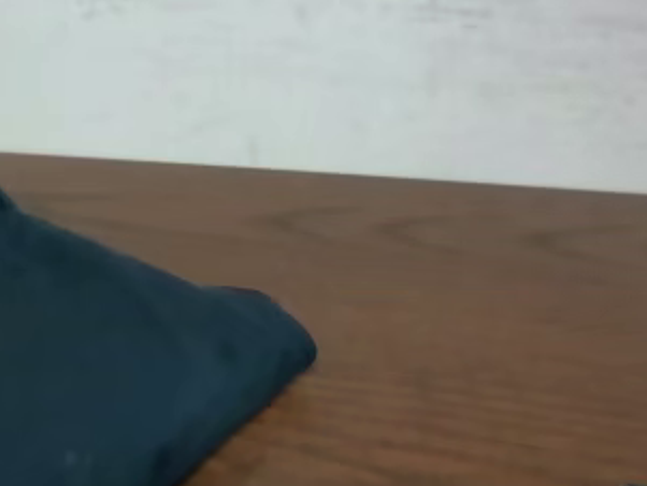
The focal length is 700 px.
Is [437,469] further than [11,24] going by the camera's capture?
No

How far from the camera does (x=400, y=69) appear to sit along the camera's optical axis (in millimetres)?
585

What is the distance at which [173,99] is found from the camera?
0.60 m

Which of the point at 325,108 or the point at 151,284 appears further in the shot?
the point at 325,108

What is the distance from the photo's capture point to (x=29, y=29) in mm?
575

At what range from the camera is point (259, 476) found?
12.27 inches

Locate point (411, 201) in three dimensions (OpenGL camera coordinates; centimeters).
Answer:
(7.1, 3.4, -58.8)

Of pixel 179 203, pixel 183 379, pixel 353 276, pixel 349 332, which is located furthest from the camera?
pixel 179 203

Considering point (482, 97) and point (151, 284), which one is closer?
point (151, 284)

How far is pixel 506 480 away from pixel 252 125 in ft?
1.26

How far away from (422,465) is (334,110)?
0.35m

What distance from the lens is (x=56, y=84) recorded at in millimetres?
596

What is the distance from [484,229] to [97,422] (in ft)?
1.18

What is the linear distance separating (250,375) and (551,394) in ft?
0.55

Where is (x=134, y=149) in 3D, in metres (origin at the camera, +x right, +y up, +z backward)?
(-0.170, 0.084, -0.621)

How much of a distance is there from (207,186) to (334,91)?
0.434ft

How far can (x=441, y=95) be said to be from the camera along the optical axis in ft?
1.95

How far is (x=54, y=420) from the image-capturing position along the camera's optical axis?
0.27m

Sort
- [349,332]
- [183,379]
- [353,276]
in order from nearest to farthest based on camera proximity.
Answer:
[183,379] → [349,332] → [353,276]

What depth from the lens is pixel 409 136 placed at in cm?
61.1

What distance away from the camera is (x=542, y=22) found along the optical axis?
0.57 m

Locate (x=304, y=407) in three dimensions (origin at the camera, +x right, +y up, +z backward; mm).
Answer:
(-11, -85, -356)

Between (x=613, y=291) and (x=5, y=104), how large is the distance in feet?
1.69
